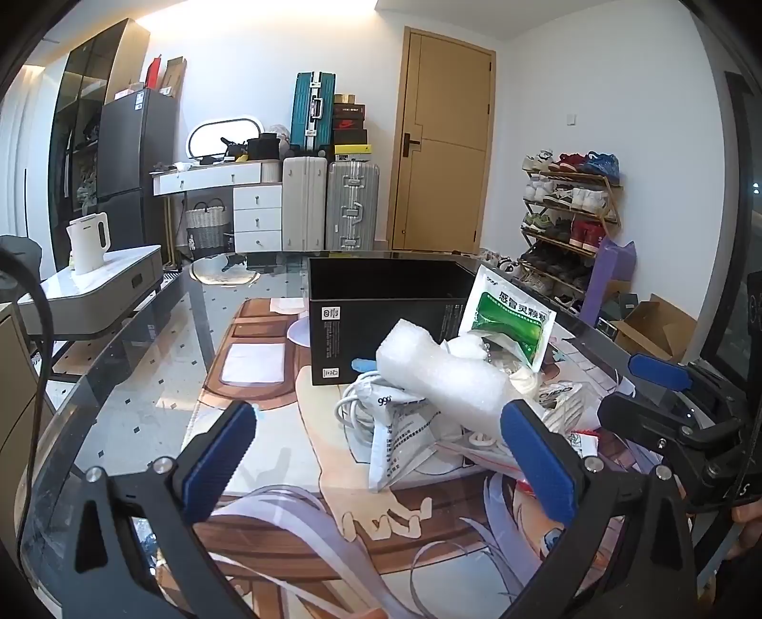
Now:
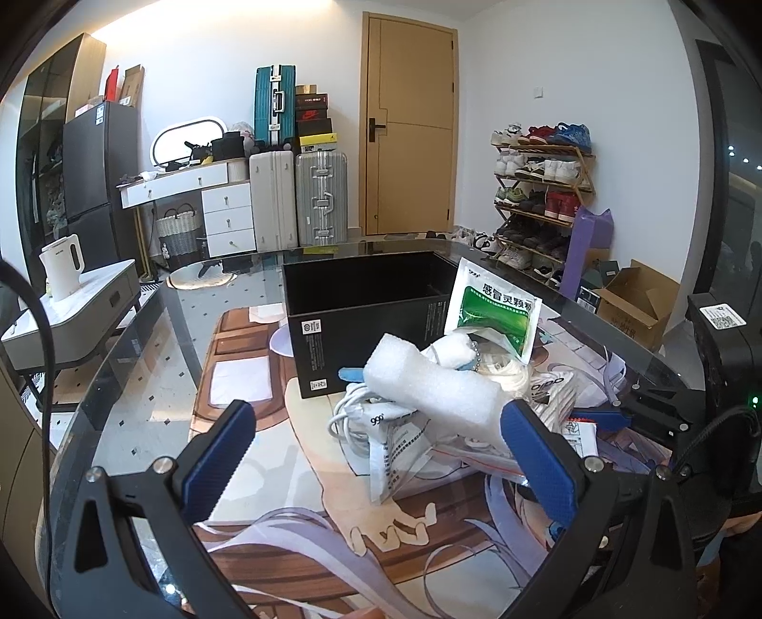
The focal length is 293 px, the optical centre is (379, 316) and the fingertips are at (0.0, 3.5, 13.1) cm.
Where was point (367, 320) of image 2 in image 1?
[385, 314]
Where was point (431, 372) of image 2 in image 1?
[442, 359]
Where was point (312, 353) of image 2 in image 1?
[328, 340]
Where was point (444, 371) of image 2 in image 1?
[455, 360]
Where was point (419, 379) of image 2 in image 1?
[430, 365]
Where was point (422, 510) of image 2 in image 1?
[418, 504]
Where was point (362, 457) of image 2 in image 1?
[365, 445]
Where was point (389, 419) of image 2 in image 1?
[396, 403]
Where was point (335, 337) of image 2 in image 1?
[353, 326]
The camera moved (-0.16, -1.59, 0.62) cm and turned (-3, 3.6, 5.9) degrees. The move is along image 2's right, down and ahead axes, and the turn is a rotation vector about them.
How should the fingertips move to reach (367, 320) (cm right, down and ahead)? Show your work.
In image 1: (385, 314)
Lens distortion: small
Corrected for the turn = (385, 314) rotated by (3, -3.6, -5.9) degrees = (366, 299)
Parallax in y = 299 - 320 = -21 px
Pixels from centre = 299 - 316 = -17 px
Depth = (focal length · move down - pixels from centre · move ahead) / parallax = (293 · (-1.59) - (-17) · 0.62) / (-21) = (-465.87 - (-10.54)) / (-21) = -455.33 / (-21) = 21.7 cm
Right of the camera = (x - centre x) · depth / focal length = (367 - 379) · 21.7 / 293 = -0.9 cm
Down from the camera = (y - centre y) · depth / focal length = (320 - 316) · 21.7 / 293 = 0.3 cm
From the fingertips = (right, down, depth) - fingertips = (-0.9, 0.3, 21.7) - (0.0, 3.5, 13.1) = (-0.9, -3.2, 8.6) cm
If I closed now, would that point be between the fingertips? no
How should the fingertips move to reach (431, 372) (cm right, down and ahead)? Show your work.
In image 1: (442, 359)
Lens distortion: small
Corrected for the turn = (442, 359) rotated by (3, -3.6, -5.9) degrees = (426, 337)
Parallax in y = 337 - 372 = -35 px
Pixels from centre = 337 - 316 = 21 px
Depth = (focal length · move down - pixels from centre · move ahead) / parallax = (293 · (-1.59) - 21 · 0.62) / (-35) = (-465.87 - 13.02) / (-35) = -478.89 / (-35) = 13.7 cm
Right of the camera = (x - centre x) · depth / focal length = (431 - 379) · 13.7 / 293 = 2.4 cm
Down from the camera = (y - centre y) · depth / focal length = (372 - 316) · 13.7 / 293 = 2.6 cm
From the fingertips = (right, down, depth) - fingertips = (2.4, 2.6, 13.7) - (0.0, 3.5, 13.1) = (2.4, -0.9, 0.6) cm
If I closed now, would that point be between the fingertips? maybe
